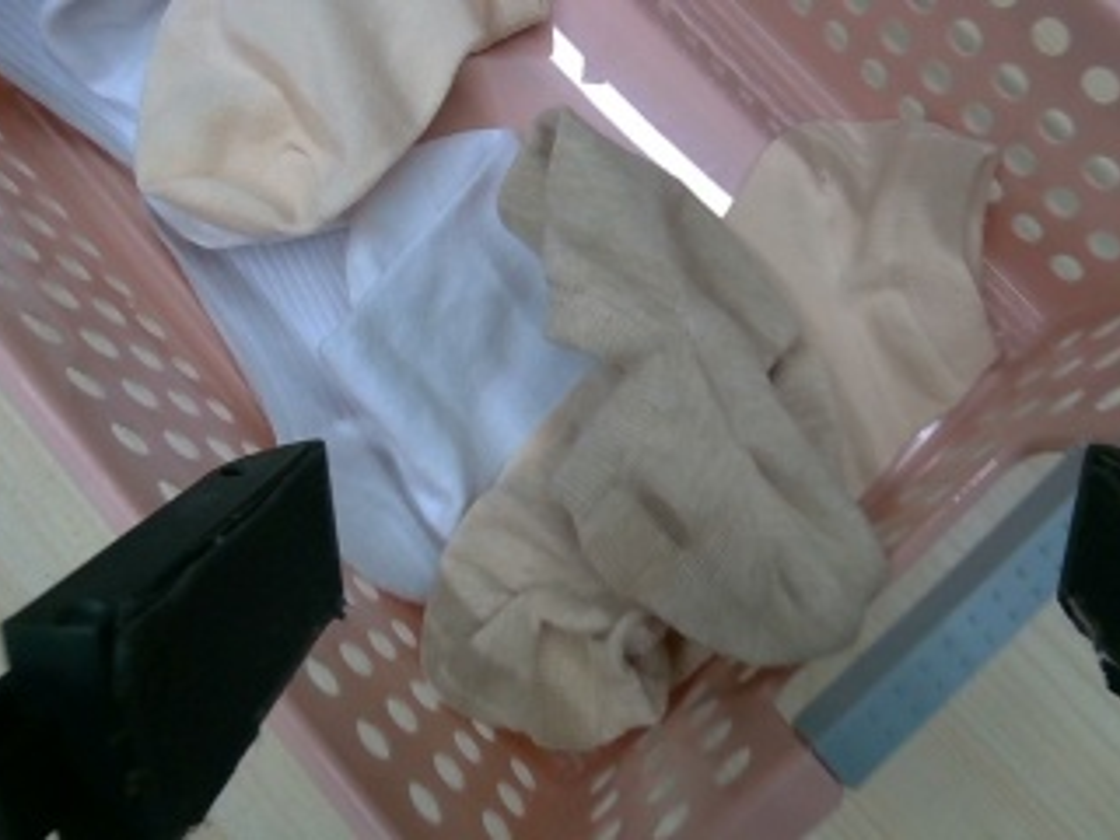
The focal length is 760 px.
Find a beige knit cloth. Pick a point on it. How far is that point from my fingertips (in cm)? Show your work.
Where the fingertips would meet: pixel (692, 463), depth ≈ 11.2 cm
Beige knit cloth: pixel (673, 519), depth ≈ 17.3 cm
Ahead = object depth - fingertip depth = 17.3 - 11.2 = 6.1 cm
Right of the fingertips ≈ 0.1 cm
Down from the fingertips ≈ 1.6 cm
Straight-line distance = √(ahead² + right² + down²) = √(6.1² + 0.1² + 1.6²) = 6.3 cm
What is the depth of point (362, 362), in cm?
17.9
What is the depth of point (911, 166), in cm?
20.6
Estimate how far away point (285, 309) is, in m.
0.22
